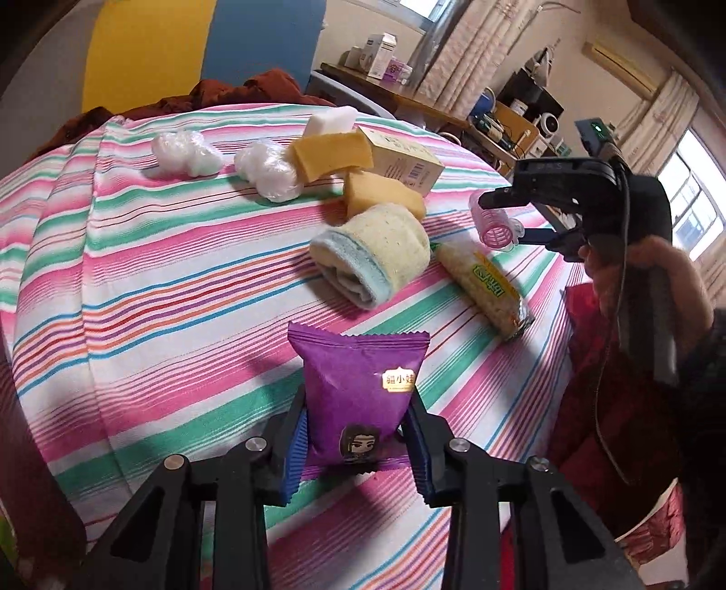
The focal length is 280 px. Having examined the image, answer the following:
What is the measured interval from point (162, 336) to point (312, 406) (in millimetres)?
86

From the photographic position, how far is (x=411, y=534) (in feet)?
0.341

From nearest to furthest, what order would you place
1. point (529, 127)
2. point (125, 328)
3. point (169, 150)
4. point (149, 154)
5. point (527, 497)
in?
1. point (527, 497)
2. point (125, 328)
3. point (169, 150)
4. point (149, 154)
5. point (529, 127)

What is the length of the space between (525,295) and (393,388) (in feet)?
0.824

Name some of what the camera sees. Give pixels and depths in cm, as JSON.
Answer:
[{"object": "cream box", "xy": [404, 159], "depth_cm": 25.7}, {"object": "rolled towel", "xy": [377, 254], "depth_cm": 15.3}, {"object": "white foam block", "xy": [329, 118], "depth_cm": 22.3}, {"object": "striped cloth", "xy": [159, 282], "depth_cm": 13.0}, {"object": "yellow rice-cracker packet", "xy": [486, 286], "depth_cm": 21.0}, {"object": "purple snack packet", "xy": [359, 390], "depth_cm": 9.4}]

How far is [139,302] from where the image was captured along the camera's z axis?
0.117 m

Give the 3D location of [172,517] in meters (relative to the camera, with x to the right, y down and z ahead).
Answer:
(-0.044, 0.048, 0.043)

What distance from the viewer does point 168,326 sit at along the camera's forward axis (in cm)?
11.9

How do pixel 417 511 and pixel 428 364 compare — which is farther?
pixel 428 364

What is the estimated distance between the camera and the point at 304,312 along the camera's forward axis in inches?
6.21

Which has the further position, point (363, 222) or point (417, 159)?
point (417, 159)

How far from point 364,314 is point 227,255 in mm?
95

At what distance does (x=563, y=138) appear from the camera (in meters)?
1.647

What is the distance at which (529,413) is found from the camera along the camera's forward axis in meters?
0.175

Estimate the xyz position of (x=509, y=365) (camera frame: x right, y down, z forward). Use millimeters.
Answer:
(120, 38, 196)

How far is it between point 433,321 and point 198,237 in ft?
0.560

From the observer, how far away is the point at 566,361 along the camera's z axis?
232 mm

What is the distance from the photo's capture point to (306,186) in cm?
23.2
